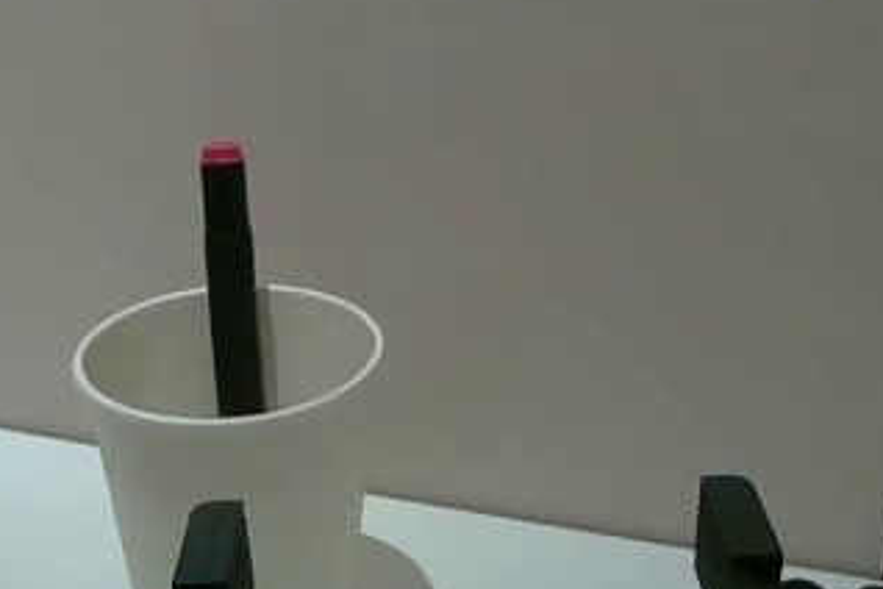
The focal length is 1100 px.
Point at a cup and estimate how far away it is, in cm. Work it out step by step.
Location: (143, 368)
Edge pixels: (108, 483), (359, 514)
Span in pixels = sqrt((359 - 108)^2 + (514 - 483)^2) = 253 px
Real span ≈ 7.2 cm
Depth = focal length * real span / span in pixels = 1100 * 7.2 / 253 = 31.3 cm
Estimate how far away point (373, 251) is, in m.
0.410
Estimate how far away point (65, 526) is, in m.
0.421
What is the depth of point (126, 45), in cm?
40.7
